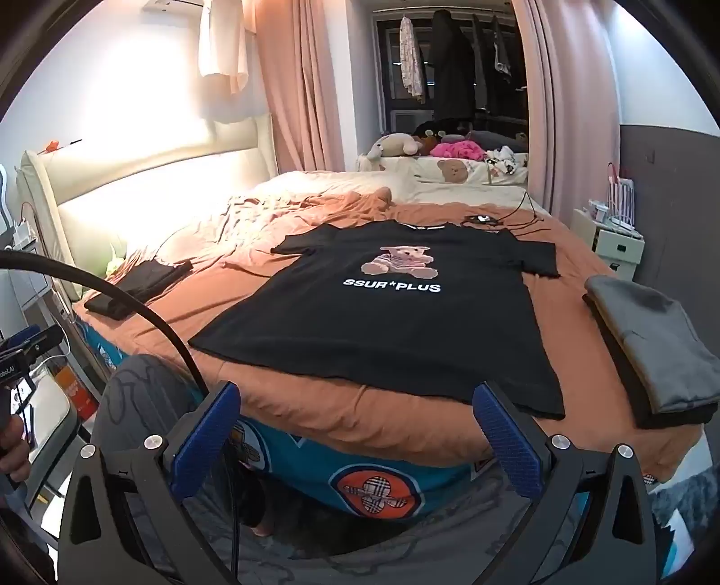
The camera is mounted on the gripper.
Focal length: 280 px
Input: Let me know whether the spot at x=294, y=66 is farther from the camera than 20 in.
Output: Yep.
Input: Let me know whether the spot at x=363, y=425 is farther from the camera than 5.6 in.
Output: Yep.
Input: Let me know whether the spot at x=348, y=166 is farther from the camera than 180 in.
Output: Nope.
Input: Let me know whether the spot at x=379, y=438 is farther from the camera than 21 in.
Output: Nope.
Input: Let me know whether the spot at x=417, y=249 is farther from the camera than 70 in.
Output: Nope.
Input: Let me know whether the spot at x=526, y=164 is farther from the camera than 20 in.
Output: Yep.
